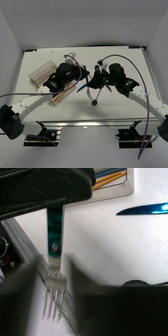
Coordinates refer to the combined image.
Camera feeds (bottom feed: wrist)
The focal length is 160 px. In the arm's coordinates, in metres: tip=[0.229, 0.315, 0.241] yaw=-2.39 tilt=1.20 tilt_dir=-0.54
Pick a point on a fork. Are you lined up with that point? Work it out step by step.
Fork: at (55, 229)
Where the gripper would land, going straight down: (122, 268)
Offset right in the image ≈ 0.024 m (measured parallel to the ground, though from here the point appears left of the landing spot)
Offset up in the image ≈ 0.016 m
Image right, in the arm's axes = (cos(yaw), sin(yaw)) = (cos(-2.39), sin(-2.39)) = (-0.731, -0.683)
Image up, in the arm's axes = (-sin(yaw), cos(yaw)) = (0.683, -0.731)
Move = offset right × image right + offset up × image up = 0.024 × (-0.731, -0.683) + 0.016 × (0.683, -0.731) = (-0.007, -0.028) m
New position = tip + move = (0.229, 0.315) + (-0.007, -0.028) = (0.222, 0.287) m
Length of the move = √((-0.007)² + (-0.028)²) = 0.029 m
Lined up (within 0.02 m)? 0.029 ≥ 0.02, so no
